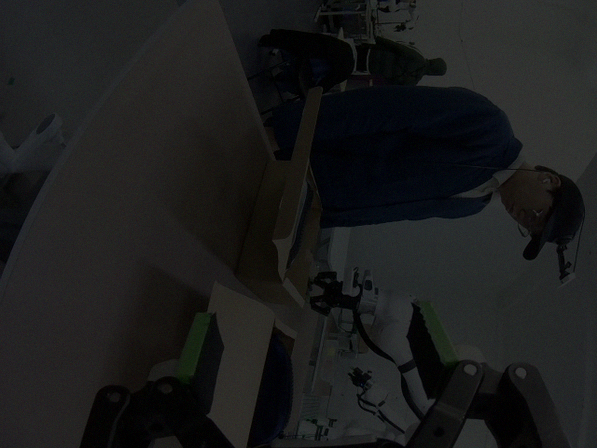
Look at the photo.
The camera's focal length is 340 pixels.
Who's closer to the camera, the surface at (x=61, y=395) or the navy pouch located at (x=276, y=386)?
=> The surface at (x=61, y=395)
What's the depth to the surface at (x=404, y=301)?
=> 993 mm
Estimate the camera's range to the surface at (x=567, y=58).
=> 2448 mm
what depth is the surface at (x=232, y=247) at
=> 542 mm
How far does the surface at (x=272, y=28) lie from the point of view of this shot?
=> 2262 mm
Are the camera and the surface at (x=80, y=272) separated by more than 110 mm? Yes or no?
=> Yes
